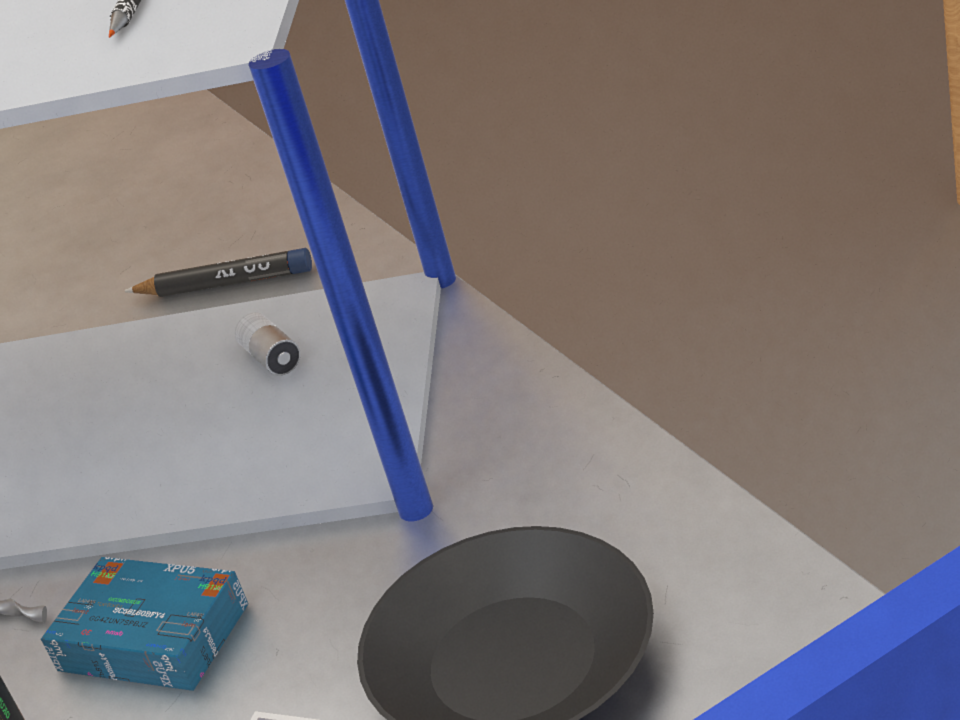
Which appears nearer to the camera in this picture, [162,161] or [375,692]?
[375,692]

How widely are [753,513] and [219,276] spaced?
0.49 metres

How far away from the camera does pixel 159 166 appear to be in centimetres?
144.6

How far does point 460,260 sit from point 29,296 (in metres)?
1.30

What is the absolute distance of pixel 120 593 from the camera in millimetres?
945

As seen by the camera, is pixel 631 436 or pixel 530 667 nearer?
pixel 530 667

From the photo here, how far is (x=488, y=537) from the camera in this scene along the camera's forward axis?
0.92 metres

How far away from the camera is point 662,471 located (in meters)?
0.97

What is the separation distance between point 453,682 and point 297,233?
20.54 inches

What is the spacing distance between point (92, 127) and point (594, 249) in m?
1.10

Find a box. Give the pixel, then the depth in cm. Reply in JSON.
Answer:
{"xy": [146, 622], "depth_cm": 92.0}

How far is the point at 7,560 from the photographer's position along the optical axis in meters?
1.03

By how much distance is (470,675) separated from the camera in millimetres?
865

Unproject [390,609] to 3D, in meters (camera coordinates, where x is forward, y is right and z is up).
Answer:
(0.893, -0.048, -0.134)

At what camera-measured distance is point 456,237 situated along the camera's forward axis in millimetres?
2623

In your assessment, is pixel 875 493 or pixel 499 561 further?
pixel 875 493

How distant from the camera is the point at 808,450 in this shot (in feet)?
6.65

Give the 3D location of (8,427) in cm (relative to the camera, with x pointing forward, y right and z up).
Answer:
(114.5, -32.4, -4.6)
